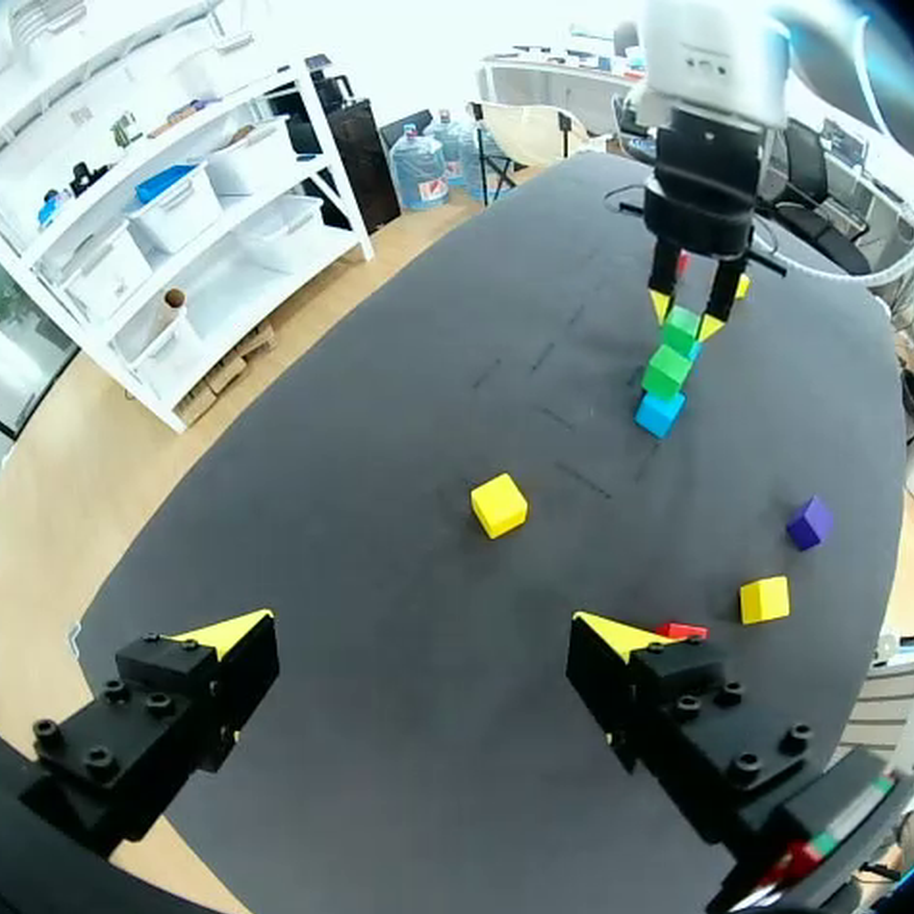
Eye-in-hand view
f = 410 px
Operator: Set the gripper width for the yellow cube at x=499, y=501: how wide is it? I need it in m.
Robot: About 0.034 m
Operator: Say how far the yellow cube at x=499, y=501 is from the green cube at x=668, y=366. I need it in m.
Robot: About 0.171 m
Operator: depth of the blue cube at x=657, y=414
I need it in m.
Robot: About 0.286 m
